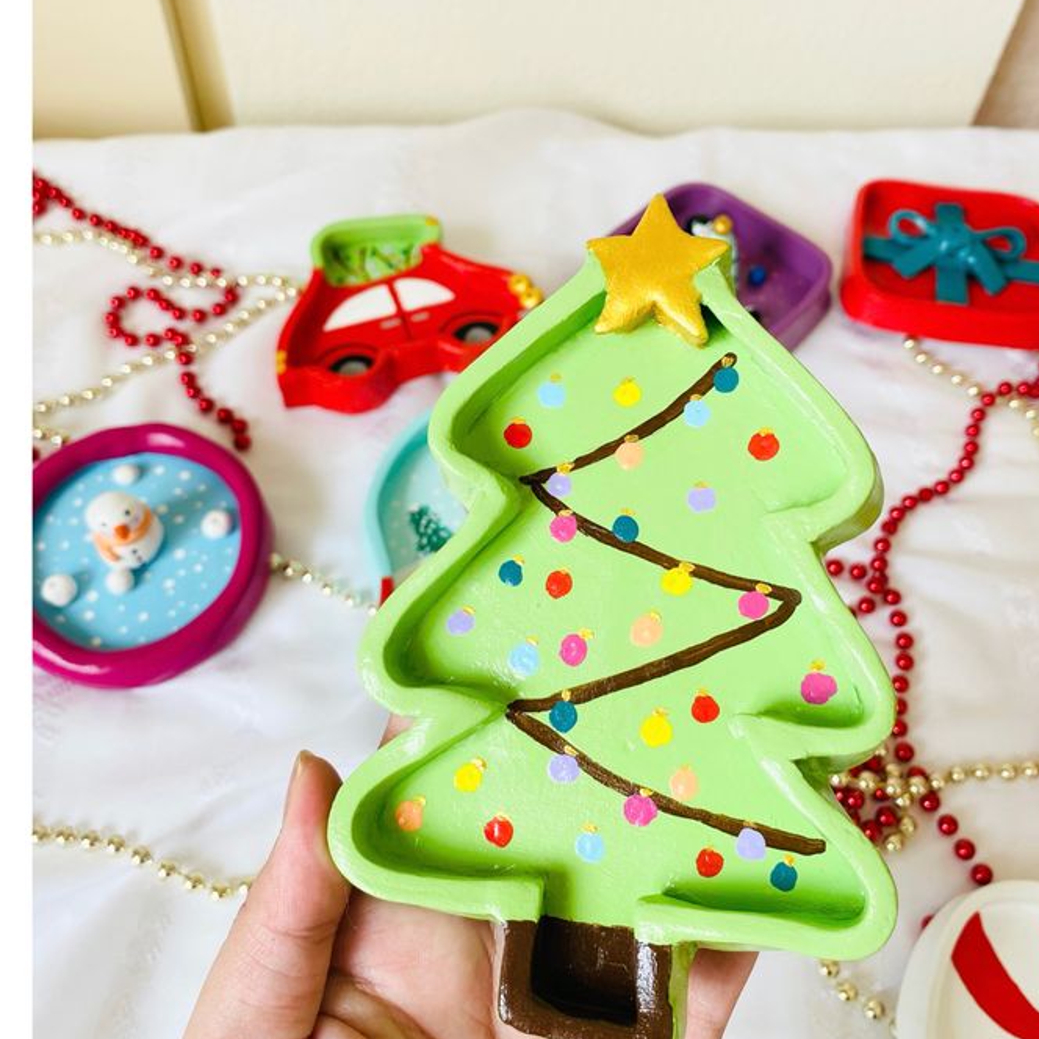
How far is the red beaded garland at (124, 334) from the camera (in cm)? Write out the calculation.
Edges: (33, 172), (245, 451)
Actual size ≈ 13.3 cm
Size in the image = √((245 - 33)² + (451 - 172)²) = 350 px
Focal length ≈ 980 px
Depth = focal length × actual size / size in the image = 980 × 13.3 / 350 = 37.2 cm
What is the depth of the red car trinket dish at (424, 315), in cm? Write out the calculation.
Edges: (281, 400), (535, 286)
Actual size ≈ 10.1 cm
Size in the image = √((535 - 281)² + (400 - 286)²) = 278 px
Depth = focal length × actual size / size in the image = 980 × 10.1 / 278 = 35.6 cm
